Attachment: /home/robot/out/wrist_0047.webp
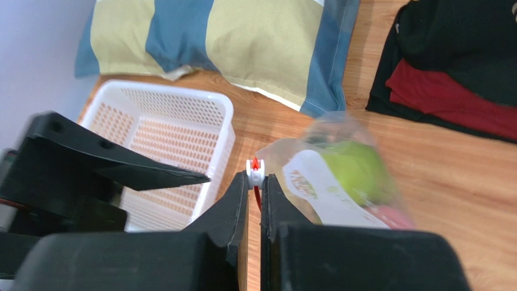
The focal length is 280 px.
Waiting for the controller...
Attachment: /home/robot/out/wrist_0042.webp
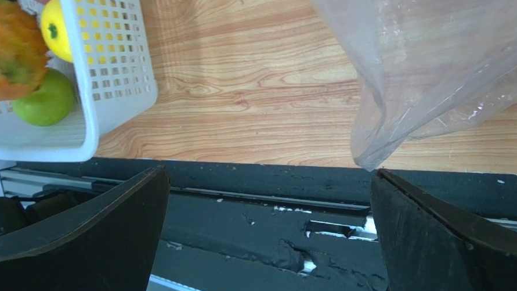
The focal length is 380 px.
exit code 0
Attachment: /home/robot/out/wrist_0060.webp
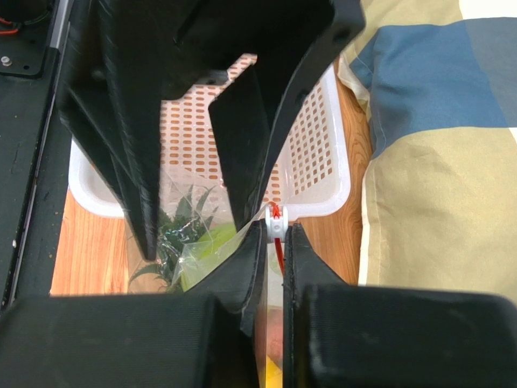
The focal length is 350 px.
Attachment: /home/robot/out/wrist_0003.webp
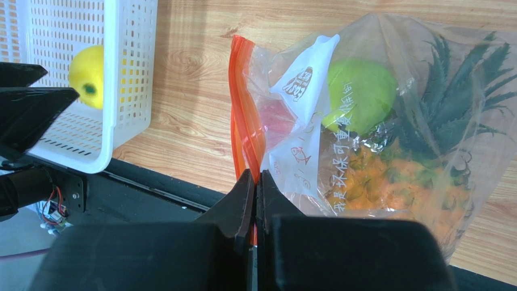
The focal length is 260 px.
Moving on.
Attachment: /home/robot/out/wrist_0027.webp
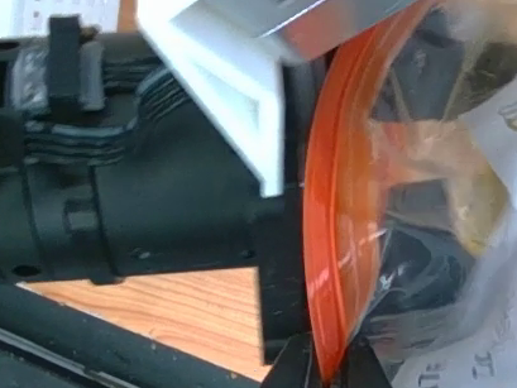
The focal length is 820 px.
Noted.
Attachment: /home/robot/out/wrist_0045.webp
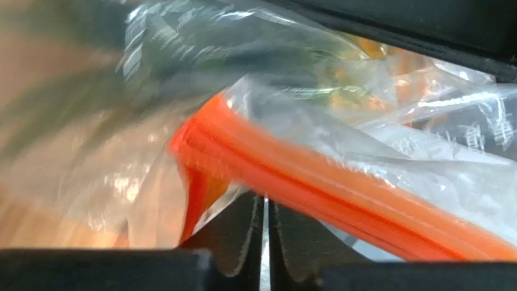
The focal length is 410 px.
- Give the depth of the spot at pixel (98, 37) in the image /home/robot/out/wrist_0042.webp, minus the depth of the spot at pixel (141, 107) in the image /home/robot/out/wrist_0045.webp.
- 15.1 centimeters
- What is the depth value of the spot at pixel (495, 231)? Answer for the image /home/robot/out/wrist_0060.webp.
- 32.1 centimeters
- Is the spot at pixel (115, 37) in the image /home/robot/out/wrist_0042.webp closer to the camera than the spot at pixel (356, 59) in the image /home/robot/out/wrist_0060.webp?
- yes
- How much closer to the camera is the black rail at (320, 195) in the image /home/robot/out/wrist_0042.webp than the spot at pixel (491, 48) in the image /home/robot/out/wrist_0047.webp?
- 5.6 centimeters
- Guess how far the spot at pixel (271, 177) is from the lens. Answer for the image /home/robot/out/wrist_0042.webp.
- 35.2 centimeters
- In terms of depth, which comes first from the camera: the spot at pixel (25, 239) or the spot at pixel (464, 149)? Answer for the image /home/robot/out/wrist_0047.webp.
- the spot at pixel (25, 239)
